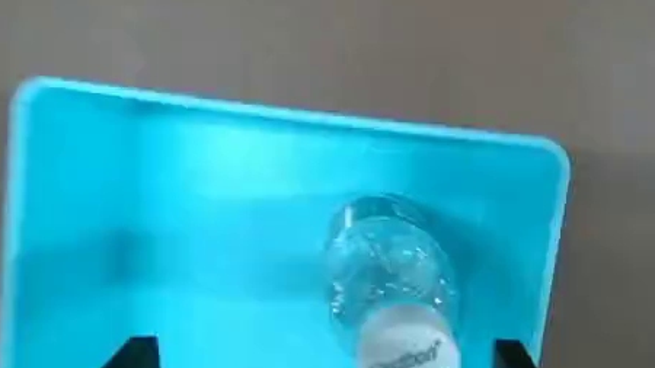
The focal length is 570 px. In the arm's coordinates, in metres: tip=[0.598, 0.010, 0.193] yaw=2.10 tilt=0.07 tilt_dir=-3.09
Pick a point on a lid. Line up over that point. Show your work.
Lid: pixel (406, 354)
Where the gripper would land: (337, 258)
Error right in the image ~ 0.023 m
Error up in the image ~ -0.008 m
Image right, in the arm's axes = (cos(yaw), sin(yaw)) = (cos(2.10), sin(2.10)) = (-0.505, 0.863)
Image up, in the arm's axes = (-sin(yaw), cos(yaw)) = (-0.863, -0.505)
Move = error right * image right + error up * image up = 0.023 * (-0.505, 0.863) + (-0.008) * (-0.863, -0.505) = (-0.005, 0.024) m
New position = tip + move = (0.598, 0.010) + (-0.005, 0.024) = (0.593, 0.034) m
Distance to move = sqrt((-0.005)**2 + 0.024**2) = 0.025 m
Lined up before the move (within 0.02 m)? 0.025 >= 0.02, so no
